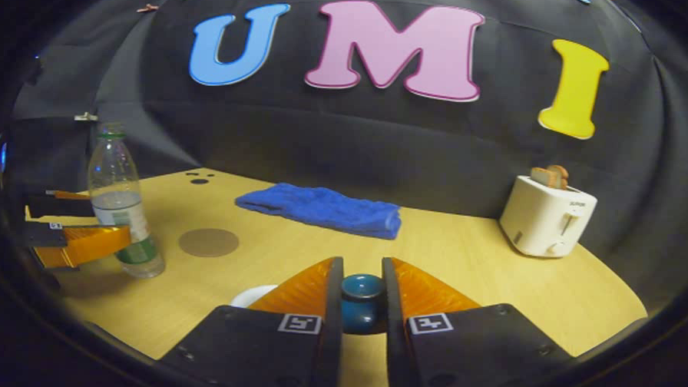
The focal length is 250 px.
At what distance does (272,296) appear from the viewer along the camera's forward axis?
0.098 meters

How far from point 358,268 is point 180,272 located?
0.869 ft

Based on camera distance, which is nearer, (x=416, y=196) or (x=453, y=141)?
(x=453, y=141)

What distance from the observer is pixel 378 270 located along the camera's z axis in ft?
1.162

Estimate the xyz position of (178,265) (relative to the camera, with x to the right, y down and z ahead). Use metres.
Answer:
(-0.240, 0.123, 0.280)

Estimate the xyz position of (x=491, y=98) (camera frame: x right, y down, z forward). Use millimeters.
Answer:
(349, -250, 460)

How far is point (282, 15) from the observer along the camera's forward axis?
514mm

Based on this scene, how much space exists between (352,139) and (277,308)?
1.844 ft

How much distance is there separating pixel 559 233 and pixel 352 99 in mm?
575

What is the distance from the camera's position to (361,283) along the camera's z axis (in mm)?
122

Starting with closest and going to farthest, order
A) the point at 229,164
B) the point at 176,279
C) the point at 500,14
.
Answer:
the point at 176,279
the point at 500,14
the point at 229,164

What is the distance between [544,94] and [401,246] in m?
0.547

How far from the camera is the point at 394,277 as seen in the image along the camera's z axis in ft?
0.390

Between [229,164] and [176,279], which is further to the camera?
[229,164]

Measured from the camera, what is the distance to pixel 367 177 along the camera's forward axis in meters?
0.642

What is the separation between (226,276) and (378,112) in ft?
1.668

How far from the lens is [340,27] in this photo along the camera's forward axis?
1.633 feet

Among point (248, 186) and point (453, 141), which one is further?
point (248, 186)

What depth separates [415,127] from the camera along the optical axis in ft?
1.803

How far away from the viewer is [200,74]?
640 millimetres

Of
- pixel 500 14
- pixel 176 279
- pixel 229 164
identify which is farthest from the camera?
pixel 229 164

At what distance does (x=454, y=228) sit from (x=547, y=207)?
23.8cm

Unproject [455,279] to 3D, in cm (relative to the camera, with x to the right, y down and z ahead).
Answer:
(16.9, 15.6, 32.9)
